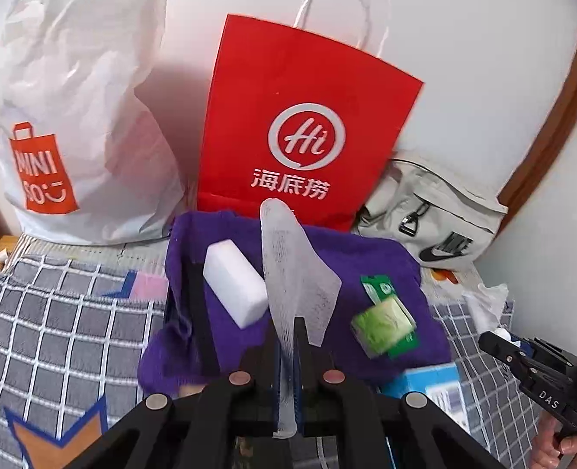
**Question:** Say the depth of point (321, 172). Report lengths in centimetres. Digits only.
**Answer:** 31.9

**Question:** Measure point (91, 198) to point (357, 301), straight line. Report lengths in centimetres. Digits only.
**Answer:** 33.6

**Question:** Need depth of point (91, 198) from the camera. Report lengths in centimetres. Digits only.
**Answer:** 20.1

